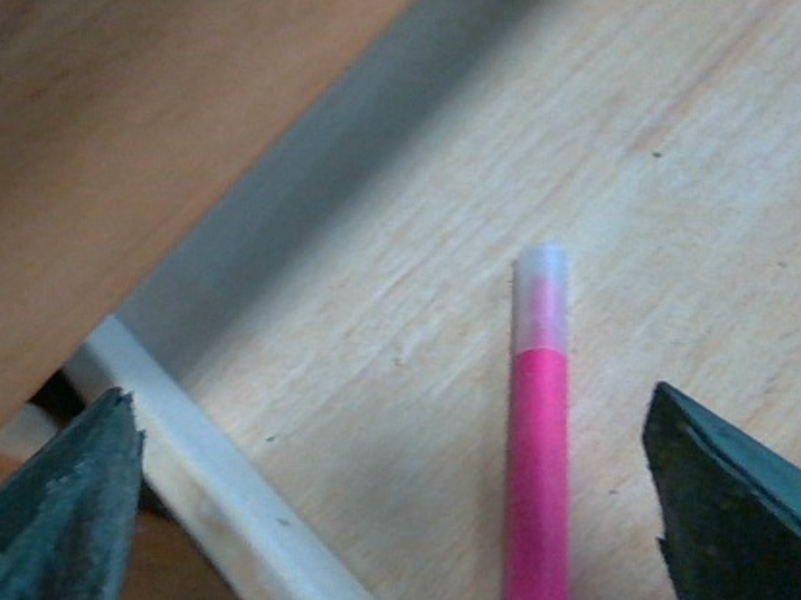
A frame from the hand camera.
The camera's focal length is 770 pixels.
To line the gripper up with the pink marker, it should move 5.2 centimeters to the right and 9.7 centimeters down.
The camera depth at the pink marker is 20.4 centimeters.
